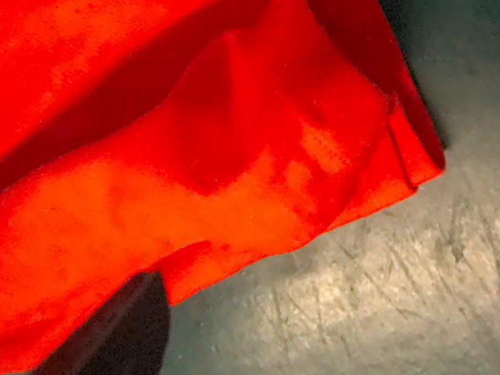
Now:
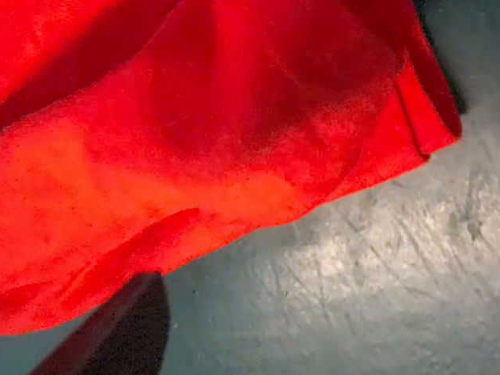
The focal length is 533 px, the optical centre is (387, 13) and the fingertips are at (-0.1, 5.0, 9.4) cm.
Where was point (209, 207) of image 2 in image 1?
[220, 239]
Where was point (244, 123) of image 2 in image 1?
[257, 161]
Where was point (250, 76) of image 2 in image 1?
[262, 118]
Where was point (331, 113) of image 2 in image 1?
[333, 150]
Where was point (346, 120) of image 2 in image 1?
[346, 157]
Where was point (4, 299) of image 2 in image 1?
[15, 337]
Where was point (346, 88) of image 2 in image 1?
[346, 128]
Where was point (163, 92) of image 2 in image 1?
[186, 135]
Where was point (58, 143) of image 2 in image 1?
[82, 184]
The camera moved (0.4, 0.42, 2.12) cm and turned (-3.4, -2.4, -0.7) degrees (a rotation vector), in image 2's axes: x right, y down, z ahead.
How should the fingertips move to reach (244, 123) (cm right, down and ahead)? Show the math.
Same point in image 1: (257, 161)
Lens distortion: small
Without the rotation = (257, 161) rotated by (3.4, 2.4, 0.7) degrees = (281, 125)
Shift in x = 281 - 244 = 37 px
Pixels from centre = 281 - 387 = -106 px
Depth = (focal length × move right - pixels from centre × move ahead) / shift = (533 × 0.4 - (-106) × 2.12) / 37 = (213.2 - (-224.72)) / 37 = 437.92 / 37 = 11.8 cm
Right of the camera = (x - centre x) × depth / focal length = (244 - 387) × 11.8 / 533 = -3.2 cm
Down from the camera = (y - centre y) × depth / focal length = (123 - 13) × 11.8 / 533 = 2.4 cm
From the fingertips = (right, down, depth) - fingertips = (-3.2, 2.4, 11.8) - (-0.1, 5.0, 9.4) = (-3.1, -2.6, 2.4) cm
Would the fingertips close on that exact spot? no
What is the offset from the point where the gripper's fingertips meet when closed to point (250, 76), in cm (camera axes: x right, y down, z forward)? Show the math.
Same point in image 1: (262, 118)
Lens distortion: small
Without the rotation = (262, 118) rotated by (3.4, 2.4, 0.7) degrees = (285, 83)
Shift in x = 285 - 250 = 35 px
Pixels from centre = 285 - 387 = -102 px
Depth = (focal length × move right - pixels from centre × move ahead) / shift = (533 × 0.4 - (-102) × 2.12) / 35 = (213.2 - (-216.24)) / 35 = 429.44 / 35 = 12.3 cm
Right of the camera = (x - centre x) × depth / focal length = (250 - 387) × 12.3 / 533 = -3.2 cm
Down from the camera = (y - centre y) × depth / focal length = (76 - 13) × 12.3 / 533 = 1.5 cm
From the fingertips = (right, down, depth) - fingertips = (-3.2, 1.5, 12.3) - (-0.1, 5.0, 9.4) = (-3.1, -3.5, 2.9) cm
Would the fingertips close on that exact spot? no
